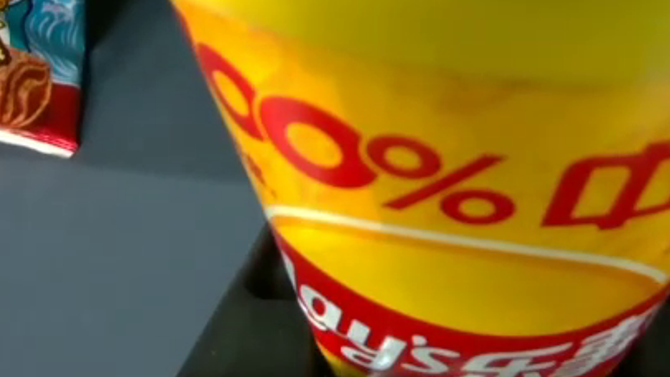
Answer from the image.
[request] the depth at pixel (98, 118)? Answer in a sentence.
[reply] In this image, the depth of pixel (98, 118) is roughly 32.9 centimetres.
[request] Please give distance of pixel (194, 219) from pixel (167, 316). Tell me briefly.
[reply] Straight-line distance, pixel (194, 219) to pixel (167, 316): 5.0 centimetres.
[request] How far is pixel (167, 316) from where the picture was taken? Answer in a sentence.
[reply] The z-distance from the camera to pixel (167, 316) is 25.1 centimetres.
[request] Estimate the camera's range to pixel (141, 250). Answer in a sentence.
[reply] The distance between the lens and pixel (141, 250) is 27.3 centimetres.
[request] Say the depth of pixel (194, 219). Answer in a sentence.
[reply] The image puts pixel (194, 219) at a depth of 28.0 centimetres.
